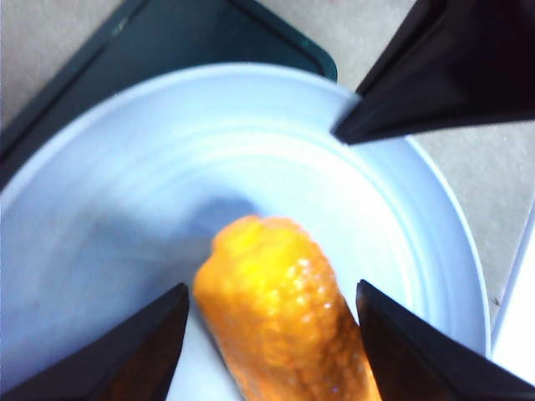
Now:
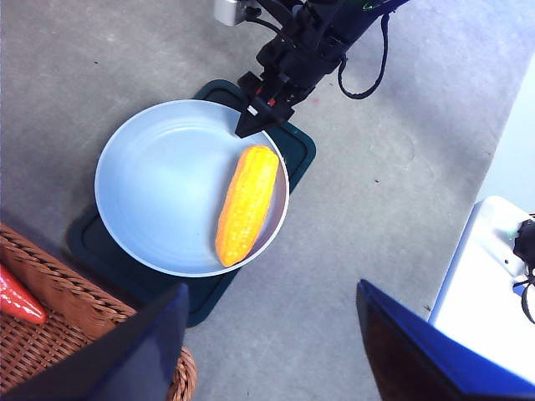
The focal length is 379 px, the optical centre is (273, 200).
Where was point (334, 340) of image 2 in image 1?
hidden
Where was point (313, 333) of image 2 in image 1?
hidden
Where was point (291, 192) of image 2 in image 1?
hidden
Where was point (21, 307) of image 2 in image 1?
out of view
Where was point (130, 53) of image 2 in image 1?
out of view
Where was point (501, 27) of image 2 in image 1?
out of view
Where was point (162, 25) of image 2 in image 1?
out of view
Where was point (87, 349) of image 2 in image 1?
on the gripper
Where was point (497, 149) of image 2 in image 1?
out of view
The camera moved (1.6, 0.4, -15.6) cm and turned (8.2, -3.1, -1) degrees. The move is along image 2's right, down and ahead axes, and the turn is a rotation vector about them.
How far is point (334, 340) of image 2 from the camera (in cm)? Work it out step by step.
Same point in image 1: hidden, so can't triangulate
Estimated depth ≈ 41.3 cm
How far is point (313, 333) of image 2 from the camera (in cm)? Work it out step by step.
Same point in image 1: hidden, so can't triangulate
Estimated depth ≈ 41.0 cm
